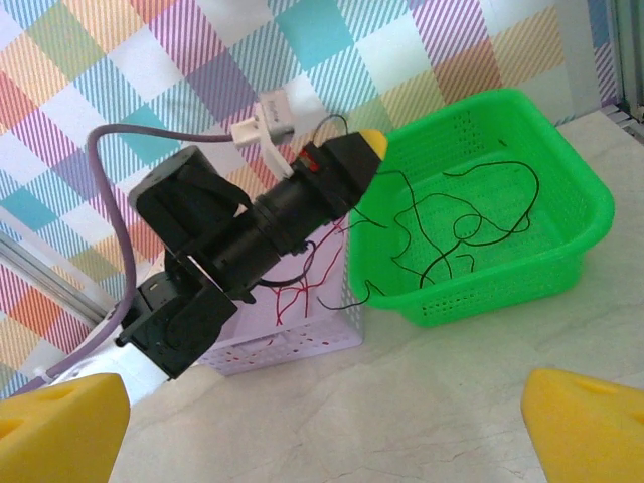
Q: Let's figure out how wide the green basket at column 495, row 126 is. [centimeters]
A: Roughly 26.6 cm
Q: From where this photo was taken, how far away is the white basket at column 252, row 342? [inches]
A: Roughly 19.8 in
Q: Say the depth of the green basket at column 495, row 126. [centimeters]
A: Roughly 61.2 cm
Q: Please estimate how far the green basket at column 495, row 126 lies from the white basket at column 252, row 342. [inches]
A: Roughly 19.2 in
